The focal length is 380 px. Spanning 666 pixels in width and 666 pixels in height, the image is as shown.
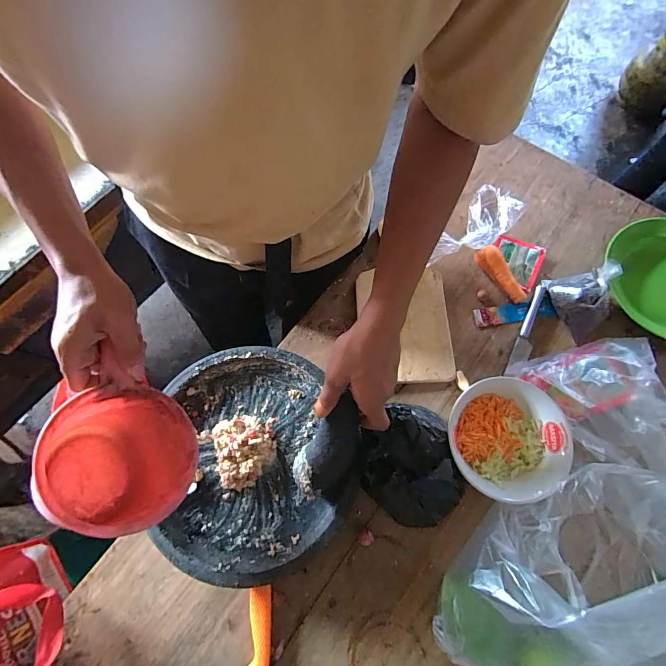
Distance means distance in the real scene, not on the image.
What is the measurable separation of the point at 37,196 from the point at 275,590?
51.7 centimetres

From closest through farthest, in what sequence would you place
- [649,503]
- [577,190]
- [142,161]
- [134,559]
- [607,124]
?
[142,161] < [649,503] < [134,559] < [577,190] < [607,124]

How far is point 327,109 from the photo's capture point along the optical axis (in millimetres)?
240

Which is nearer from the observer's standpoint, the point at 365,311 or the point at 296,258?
the point at 365,311

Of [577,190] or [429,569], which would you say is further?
[577,190]

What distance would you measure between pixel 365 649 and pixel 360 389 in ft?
1.113

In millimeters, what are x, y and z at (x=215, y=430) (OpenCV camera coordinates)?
(-158, 130, 508)

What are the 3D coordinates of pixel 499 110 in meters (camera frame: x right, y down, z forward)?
(0.133, -0.178, 0.302)

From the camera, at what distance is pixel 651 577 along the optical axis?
17.78 inches

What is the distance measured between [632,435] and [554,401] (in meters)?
0.106

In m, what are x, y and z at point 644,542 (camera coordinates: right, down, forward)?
(0.380, 0.256, 0.460)

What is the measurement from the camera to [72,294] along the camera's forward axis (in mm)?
359

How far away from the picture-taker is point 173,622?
0.482 meters

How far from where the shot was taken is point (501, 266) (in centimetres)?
60.1

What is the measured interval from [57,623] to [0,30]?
0.600 m

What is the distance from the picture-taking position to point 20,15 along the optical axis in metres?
0.173

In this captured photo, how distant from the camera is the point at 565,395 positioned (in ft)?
1.698

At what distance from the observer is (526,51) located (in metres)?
0.253

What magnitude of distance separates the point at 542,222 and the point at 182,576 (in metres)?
0.779

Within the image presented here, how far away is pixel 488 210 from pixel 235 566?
2.177ft

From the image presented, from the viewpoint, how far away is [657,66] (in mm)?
1506

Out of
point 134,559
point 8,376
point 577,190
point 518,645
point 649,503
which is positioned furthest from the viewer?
point 8,376

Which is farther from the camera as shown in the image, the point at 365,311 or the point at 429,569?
the point at 429,569
